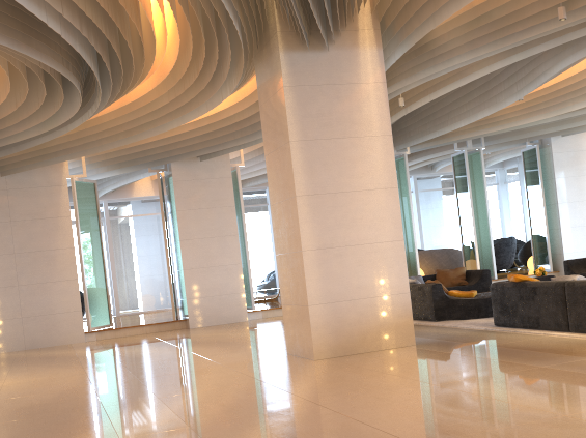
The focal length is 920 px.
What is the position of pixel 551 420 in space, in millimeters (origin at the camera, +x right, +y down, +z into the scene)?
(1546, 1215, 5353)

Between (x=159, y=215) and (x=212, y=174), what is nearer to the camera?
(x=212, y=174)

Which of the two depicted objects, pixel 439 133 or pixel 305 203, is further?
pixel 439 133

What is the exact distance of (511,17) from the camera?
10773mm

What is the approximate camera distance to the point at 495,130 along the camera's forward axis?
19724 mm

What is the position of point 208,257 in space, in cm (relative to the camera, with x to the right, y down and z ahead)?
(-176, 82, 1986)

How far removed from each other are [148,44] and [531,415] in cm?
855

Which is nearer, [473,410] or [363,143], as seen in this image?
[473,410]

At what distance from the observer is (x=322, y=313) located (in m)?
10.5

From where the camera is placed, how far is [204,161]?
65.6 ft

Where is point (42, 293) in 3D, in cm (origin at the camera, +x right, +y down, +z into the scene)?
(-504, 153, 1926)

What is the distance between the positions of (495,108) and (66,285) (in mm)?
9353

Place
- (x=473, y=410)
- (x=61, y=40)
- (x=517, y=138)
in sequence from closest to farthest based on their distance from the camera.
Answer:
(x=473, y=410) → (x=61, y=40) → (x=517, y=138)

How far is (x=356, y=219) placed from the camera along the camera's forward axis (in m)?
10.6

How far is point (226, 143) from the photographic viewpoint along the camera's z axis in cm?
1826

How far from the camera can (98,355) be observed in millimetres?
15175

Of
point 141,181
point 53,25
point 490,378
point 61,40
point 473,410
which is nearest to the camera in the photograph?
point 473,410

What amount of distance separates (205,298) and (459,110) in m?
6.67

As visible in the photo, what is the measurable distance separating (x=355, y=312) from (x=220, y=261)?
9.63m

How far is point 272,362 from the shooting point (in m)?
10.7

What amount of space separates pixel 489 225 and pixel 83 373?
12255 mm

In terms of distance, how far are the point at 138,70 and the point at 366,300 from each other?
184 inches

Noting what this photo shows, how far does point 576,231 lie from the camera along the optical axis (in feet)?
72.7
